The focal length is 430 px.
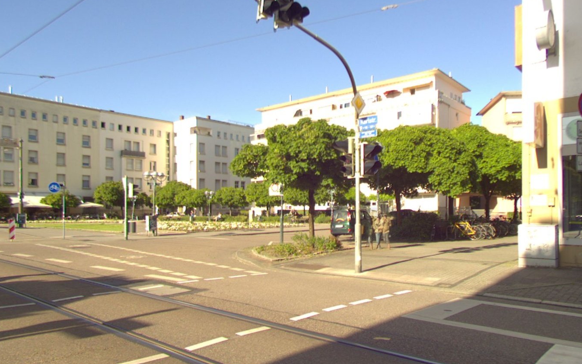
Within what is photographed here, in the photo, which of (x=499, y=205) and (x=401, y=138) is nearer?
(x=401, y=138)

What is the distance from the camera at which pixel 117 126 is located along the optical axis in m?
77.4

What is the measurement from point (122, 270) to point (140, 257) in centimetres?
391

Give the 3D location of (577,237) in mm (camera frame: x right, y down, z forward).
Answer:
(6658, 1246, 9813)

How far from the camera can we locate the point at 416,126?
19734mm

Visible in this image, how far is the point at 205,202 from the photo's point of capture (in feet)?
196

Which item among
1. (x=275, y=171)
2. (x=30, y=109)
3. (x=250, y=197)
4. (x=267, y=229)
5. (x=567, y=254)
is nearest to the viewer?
(x=567, y=254)

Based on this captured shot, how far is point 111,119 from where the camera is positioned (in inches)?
3017

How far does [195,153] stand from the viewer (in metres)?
80.3

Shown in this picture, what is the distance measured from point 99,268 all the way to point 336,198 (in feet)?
115

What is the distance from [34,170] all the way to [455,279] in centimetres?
7247

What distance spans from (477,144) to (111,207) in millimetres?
66816

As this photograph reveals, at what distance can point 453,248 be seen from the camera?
14704 millimetres

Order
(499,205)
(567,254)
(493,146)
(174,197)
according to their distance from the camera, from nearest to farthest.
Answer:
1. (567,254)
2. (493,146)
3. (499,205)
4. (174,197)

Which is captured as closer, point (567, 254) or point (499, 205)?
point (567, 254)

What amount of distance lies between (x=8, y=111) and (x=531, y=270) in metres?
74.0

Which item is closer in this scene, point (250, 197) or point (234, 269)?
point (234, 269)

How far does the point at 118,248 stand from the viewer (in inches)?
710

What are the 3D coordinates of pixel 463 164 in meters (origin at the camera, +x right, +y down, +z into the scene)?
(7.80, -0.78, 19.34)

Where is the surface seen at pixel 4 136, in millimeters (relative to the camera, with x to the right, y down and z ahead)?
(-42193, -6387, 64995)

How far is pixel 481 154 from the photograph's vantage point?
81.4 feet

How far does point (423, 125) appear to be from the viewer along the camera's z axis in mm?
20322

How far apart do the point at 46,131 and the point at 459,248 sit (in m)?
70.7
